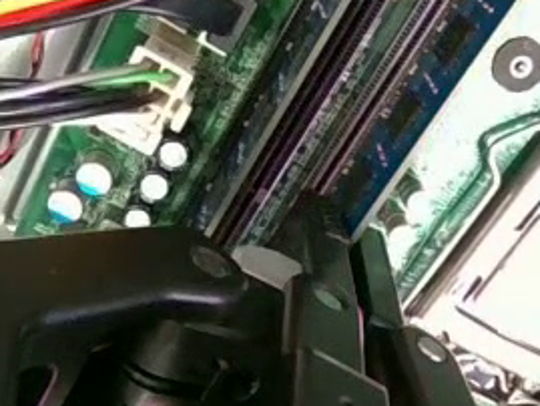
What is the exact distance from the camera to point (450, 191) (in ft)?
0.610

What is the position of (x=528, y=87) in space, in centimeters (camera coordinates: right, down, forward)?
(5.6, -2.5, 17.7)

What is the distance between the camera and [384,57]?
6.65 inches

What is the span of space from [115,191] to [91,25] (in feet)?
0.119

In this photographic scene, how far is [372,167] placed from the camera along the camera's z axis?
6.92 inches

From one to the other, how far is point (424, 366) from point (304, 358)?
0.029m

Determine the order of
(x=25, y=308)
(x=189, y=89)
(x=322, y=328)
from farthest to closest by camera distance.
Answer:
(x=189, y=89)
(x=322, y=328)
(x=25, y=308)

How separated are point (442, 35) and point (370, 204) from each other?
0.124 feet

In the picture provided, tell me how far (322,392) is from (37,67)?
110 mm

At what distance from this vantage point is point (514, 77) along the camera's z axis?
0.176 meters

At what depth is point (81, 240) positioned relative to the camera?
0.104 metres

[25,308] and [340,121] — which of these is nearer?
[25,308]

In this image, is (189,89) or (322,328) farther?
(189,89)

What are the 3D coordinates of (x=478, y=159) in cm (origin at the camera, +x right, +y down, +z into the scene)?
(4.7, -0.9, 18.3)

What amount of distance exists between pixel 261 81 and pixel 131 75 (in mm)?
33

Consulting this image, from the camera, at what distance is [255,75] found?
171 mm

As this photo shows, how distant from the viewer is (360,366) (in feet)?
0.357

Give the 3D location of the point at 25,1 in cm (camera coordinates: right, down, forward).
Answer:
(-3.5, -2.9, 11.9)

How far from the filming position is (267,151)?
0.172 meters

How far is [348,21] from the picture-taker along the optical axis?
0.162m

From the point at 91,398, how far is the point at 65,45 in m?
0.094

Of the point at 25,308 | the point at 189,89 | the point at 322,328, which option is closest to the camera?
the point at 25,308
